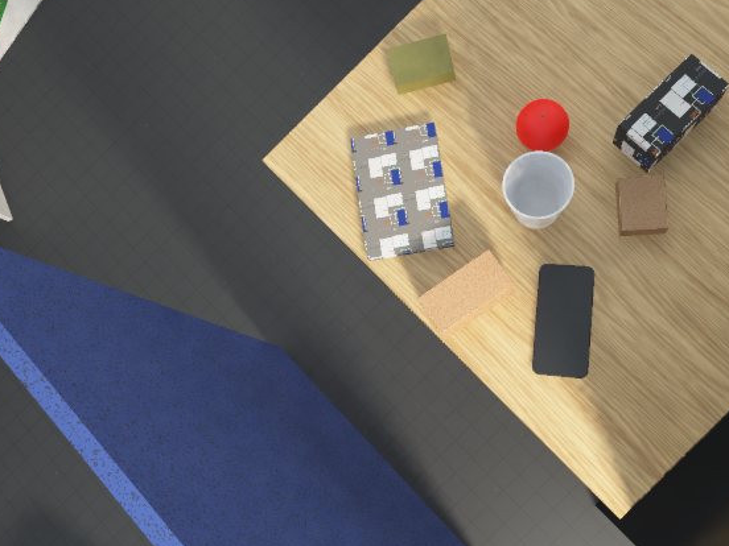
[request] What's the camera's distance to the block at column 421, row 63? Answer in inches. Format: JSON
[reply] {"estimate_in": 47.3}
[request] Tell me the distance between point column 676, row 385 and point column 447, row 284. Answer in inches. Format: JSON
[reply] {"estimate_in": 12.8}
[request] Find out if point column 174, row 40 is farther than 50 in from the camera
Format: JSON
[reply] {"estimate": true}
